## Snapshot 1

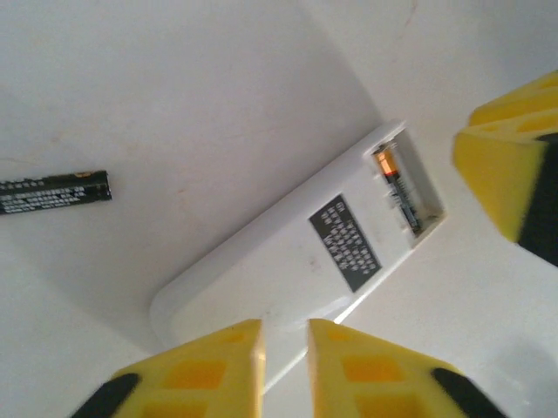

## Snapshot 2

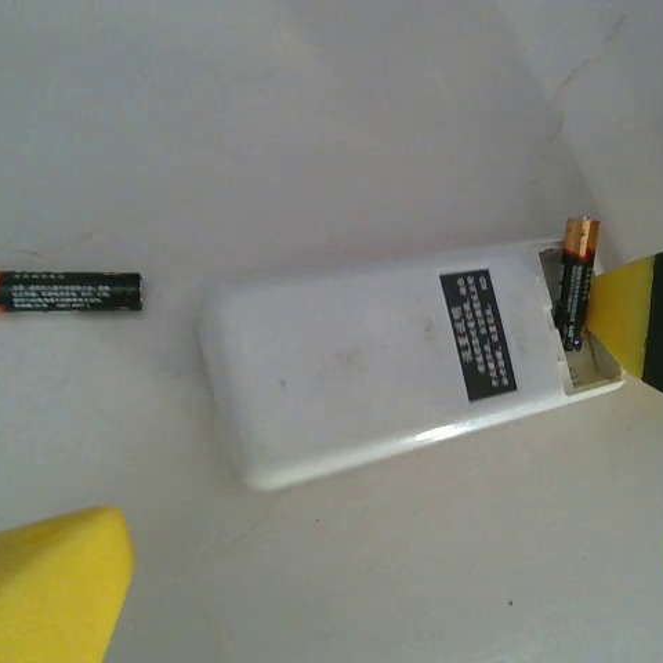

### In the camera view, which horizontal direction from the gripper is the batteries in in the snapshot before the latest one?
right

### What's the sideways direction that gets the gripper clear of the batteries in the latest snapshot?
right

